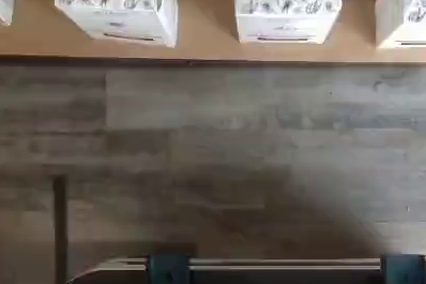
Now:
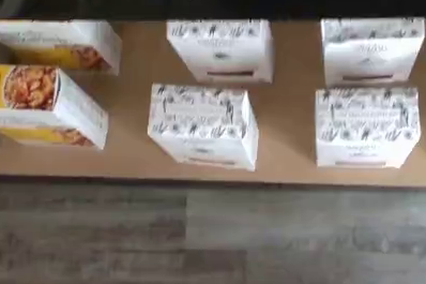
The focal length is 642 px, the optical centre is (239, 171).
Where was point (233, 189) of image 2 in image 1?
[154, 67]
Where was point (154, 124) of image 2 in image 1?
out of view
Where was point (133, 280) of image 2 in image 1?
[53, 163]
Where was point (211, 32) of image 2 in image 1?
out of view
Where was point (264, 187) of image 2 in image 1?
[186, 64]
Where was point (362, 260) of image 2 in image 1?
[285, 138]
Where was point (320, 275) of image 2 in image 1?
[244, 153]
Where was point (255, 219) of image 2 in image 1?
[177, 98]
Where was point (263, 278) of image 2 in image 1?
[187, 157]
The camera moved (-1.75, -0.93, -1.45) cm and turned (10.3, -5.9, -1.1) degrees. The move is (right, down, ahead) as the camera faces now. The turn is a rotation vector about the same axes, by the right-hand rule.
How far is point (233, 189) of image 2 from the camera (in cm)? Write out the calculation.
Same point in image 1: (154, 67)
Lens distortion: small
With the camera's turn undone = (154, 67) rotated by (-10.3, 5.9, 1.1) degrees = (222, 183)
Parallax in x = 222 - 233 = -11 px
Pixels from centre = 222 - 239 = -17 px
Depth = (focal length * move right - pixels from centre * move ahead) / parallax = (642 * (-1.75) - (-17) * (-1.45)) / (-11) = (-1123.5 - 24.65) / (-11) = -1148.15 / (-11) = 104.4 cm
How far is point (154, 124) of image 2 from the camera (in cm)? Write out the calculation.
Same point in image 1: out of view, so can't triangulate
Depth ≈ 80.3 cm
